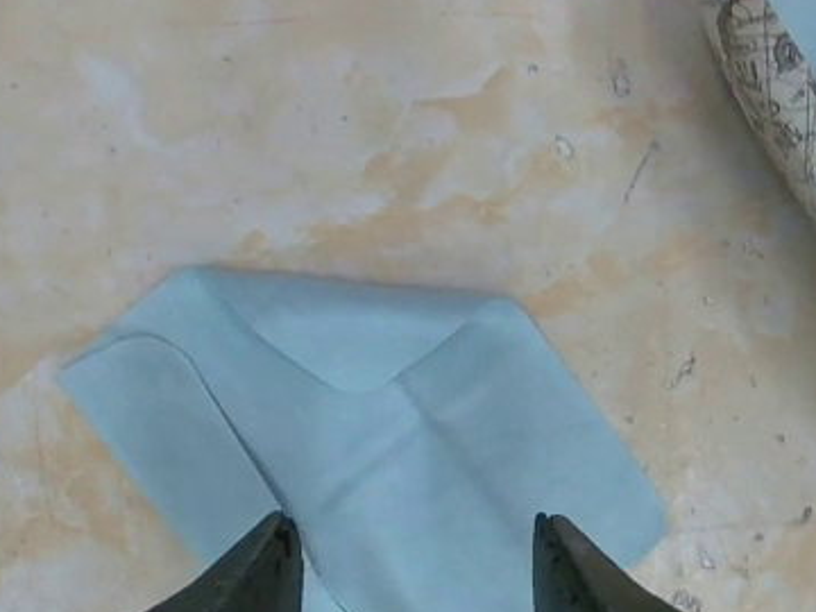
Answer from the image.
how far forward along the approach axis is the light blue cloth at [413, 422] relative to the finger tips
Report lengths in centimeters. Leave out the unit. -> 6.9
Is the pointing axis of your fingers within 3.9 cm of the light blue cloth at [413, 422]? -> no
